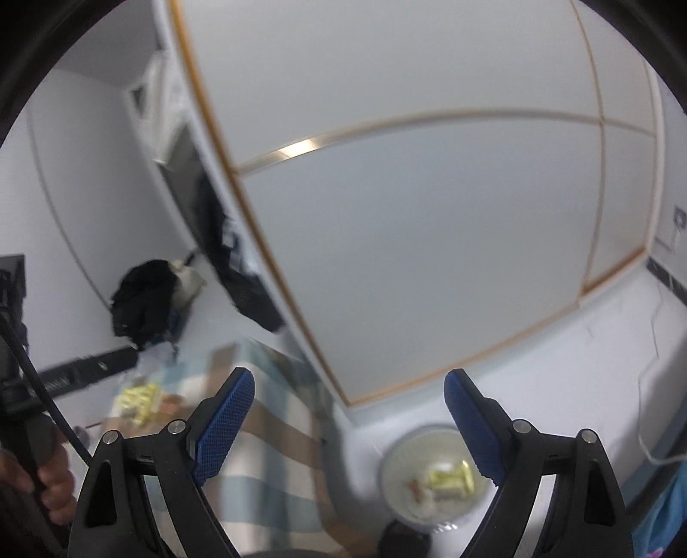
**Question:** How much extra depth does the spot at pixel (x=349, y=495) have over the spot at pixel (x=331, y=112)?
A) 12.5 cm
B) 26.8 cm
**Answer:** B

**Question:** From the camera's point of view, which is nearer: the spot at pixel (x=503, y=136) or the spot at pixel (x=156, y=257)?
A) the spot at pixel (x=156, y=257)
B) the spot at pixel (x=503, y=136)
**Answer:** B

**Question:** dist the spot at pixel (x=349, y=495) to the spot at pixel (x=503, y=136)?
A) 81.9 cm
B) 51.5 cm
C) 32.4 cm
D) 20.4 cm
**Answer:** A

